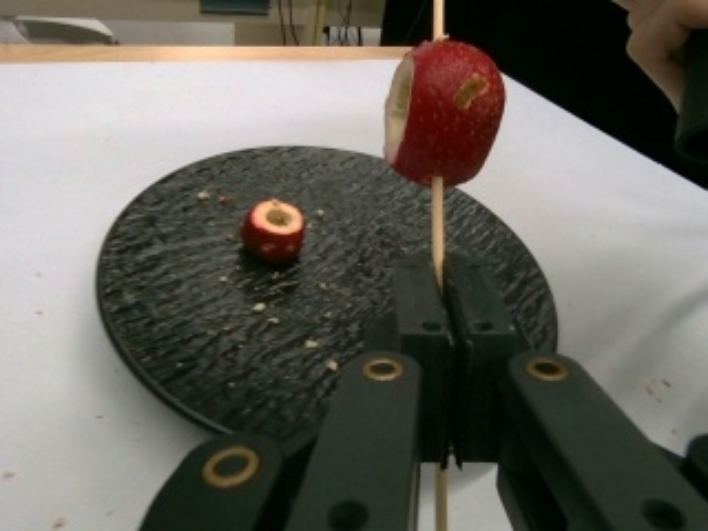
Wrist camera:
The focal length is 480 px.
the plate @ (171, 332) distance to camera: 18.5 centimeters
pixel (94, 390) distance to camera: 18.1 centimeters
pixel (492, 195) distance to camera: 35.1 centimeters
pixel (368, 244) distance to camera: 26.1 centimeters
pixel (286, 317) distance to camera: 21.0 centimeters
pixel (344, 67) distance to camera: 50.0 centimeters
